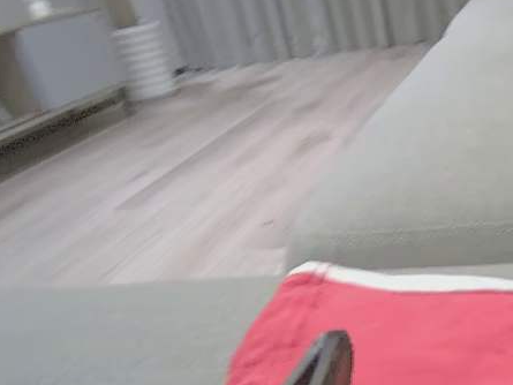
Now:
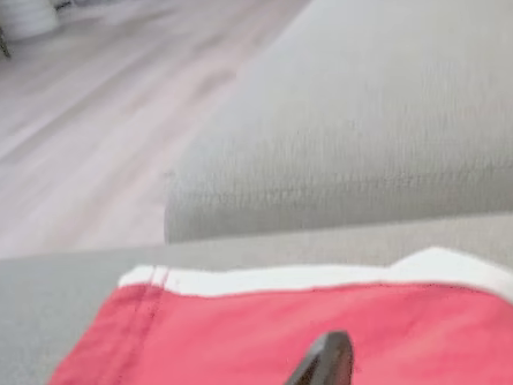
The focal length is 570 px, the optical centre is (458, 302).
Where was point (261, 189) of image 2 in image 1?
[372, 233]
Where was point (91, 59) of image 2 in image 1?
[203, 119]
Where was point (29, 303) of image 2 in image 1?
[196, 314]
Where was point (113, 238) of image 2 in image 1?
[218, 276]
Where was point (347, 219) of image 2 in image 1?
[446, 262]
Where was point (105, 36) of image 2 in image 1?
[216, 99]
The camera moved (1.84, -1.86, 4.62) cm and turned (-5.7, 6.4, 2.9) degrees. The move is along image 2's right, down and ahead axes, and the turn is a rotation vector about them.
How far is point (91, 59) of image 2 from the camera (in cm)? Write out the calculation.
Match in image 1: (203, 119)
Lens distortion: too large to triangulate
Depth: about 222.1 cm
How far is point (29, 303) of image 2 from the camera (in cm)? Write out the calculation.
Match in image 1: (196, 314)
Lens distortion: too large to triangulate
Depth: about 29.1 cm
